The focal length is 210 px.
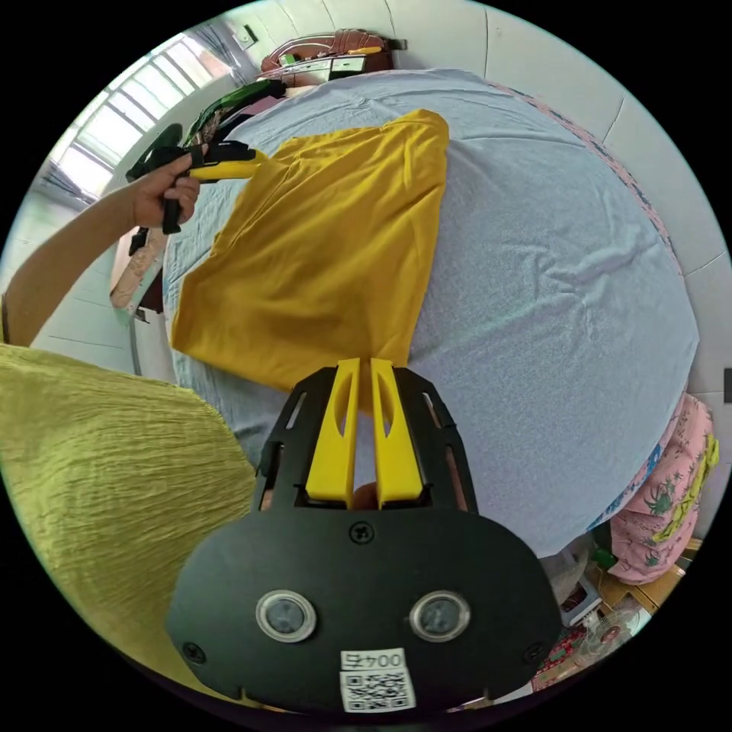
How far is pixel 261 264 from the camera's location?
218 mm

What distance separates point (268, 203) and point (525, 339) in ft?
1.195

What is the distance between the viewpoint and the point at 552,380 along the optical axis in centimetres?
17.6

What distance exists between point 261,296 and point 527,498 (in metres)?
0.379

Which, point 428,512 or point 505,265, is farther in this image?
point 505,265

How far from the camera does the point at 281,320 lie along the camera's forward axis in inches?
8.22

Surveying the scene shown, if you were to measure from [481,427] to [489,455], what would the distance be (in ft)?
0.107

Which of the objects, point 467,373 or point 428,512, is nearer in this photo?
point 428,512

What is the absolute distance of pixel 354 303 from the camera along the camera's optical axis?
0.201m

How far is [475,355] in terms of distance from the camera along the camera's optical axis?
19.3 centimetres

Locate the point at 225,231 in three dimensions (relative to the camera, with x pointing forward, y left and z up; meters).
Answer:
(0.226, 0.202, 0.202)

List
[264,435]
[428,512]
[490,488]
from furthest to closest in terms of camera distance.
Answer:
[264,435], [490,488], [428,512]

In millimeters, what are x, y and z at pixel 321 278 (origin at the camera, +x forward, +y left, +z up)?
(207, 46, 97)

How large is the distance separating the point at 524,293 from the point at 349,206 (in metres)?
0.223

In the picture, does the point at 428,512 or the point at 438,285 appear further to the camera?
the point at 438,285

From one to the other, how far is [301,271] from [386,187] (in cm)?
14.9

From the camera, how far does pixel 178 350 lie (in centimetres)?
22.4

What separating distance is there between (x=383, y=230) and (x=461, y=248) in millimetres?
89

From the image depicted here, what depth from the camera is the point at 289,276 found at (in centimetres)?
21.1

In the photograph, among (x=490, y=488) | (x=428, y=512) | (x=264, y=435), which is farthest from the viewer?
(x=264, y=435)

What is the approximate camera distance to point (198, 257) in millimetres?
261

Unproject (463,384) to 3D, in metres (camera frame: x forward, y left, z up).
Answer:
(0.194, -0.095, -0.012)

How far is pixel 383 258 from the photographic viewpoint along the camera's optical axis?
0.198 metres
